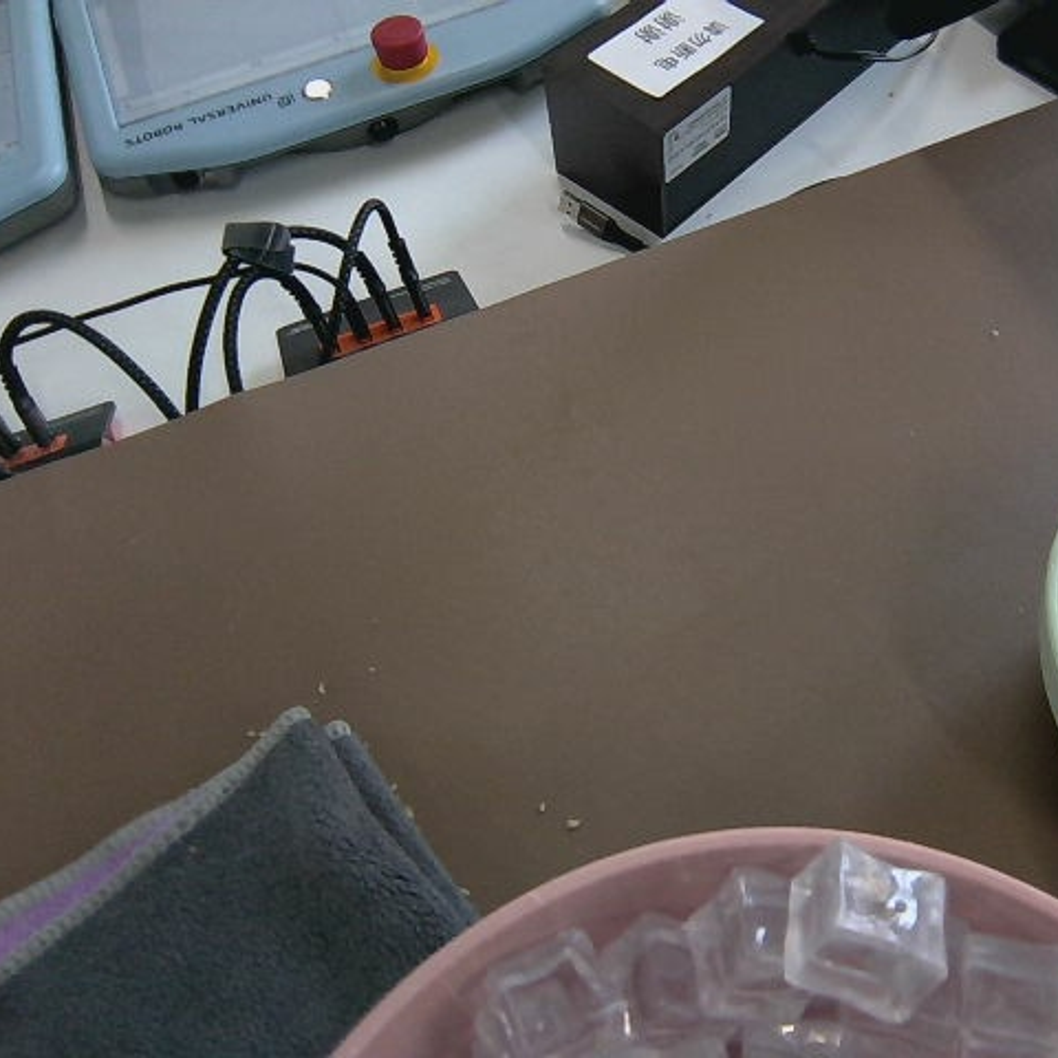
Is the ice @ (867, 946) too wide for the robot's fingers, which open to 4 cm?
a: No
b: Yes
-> a
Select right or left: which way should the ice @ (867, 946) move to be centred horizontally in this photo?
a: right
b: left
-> b
